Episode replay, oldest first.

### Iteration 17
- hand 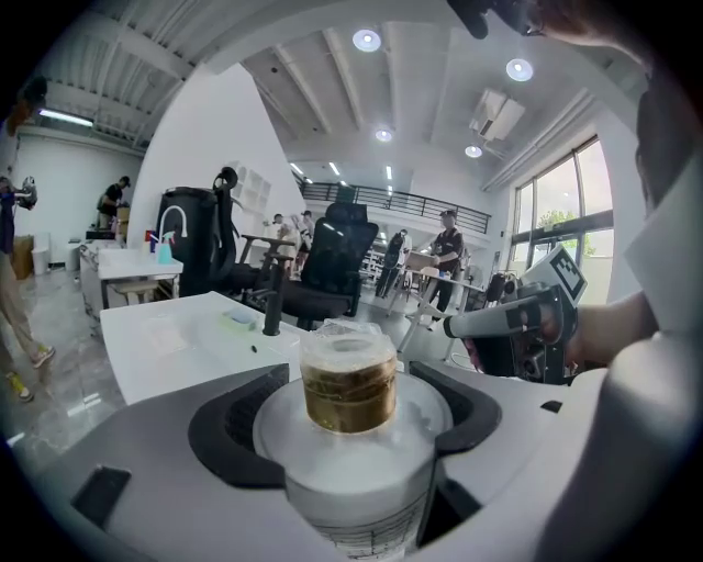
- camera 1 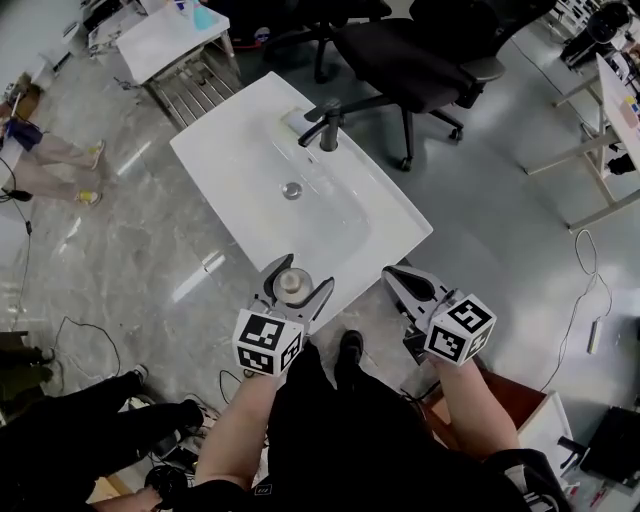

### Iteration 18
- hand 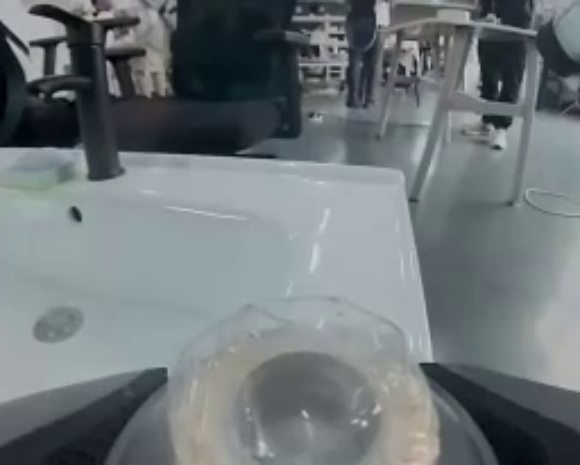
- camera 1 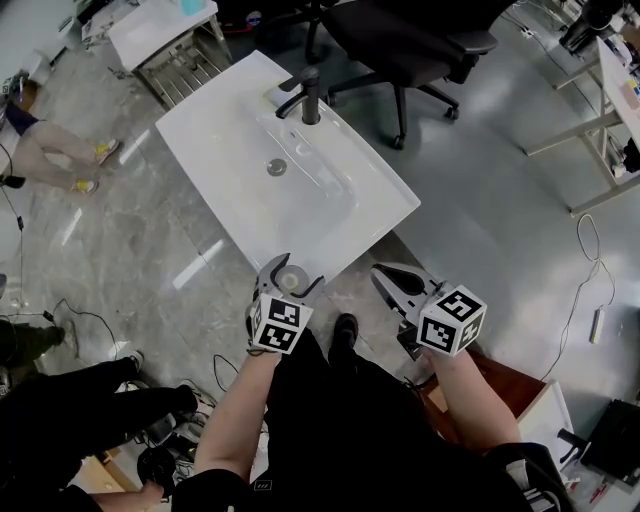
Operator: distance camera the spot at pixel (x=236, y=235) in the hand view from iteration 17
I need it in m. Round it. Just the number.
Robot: 1.5
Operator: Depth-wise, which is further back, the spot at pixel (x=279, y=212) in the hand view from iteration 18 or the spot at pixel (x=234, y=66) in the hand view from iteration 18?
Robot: spot at pixel (x=234, y=66) in the hand view from iteration 18
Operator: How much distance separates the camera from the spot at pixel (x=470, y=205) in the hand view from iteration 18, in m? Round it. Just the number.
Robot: 1.5
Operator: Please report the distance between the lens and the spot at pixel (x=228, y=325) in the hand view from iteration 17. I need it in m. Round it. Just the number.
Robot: 0.4
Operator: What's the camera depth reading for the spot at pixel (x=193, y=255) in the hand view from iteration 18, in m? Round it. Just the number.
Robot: 0.3
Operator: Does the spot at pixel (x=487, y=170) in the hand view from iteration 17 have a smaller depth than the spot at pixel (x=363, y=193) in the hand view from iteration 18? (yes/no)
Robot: no
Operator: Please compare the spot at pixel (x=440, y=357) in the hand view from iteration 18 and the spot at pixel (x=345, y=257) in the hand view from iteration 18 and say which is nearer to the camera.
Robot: spot at pixel (x=345, y=257) in the hand view from iteration 18
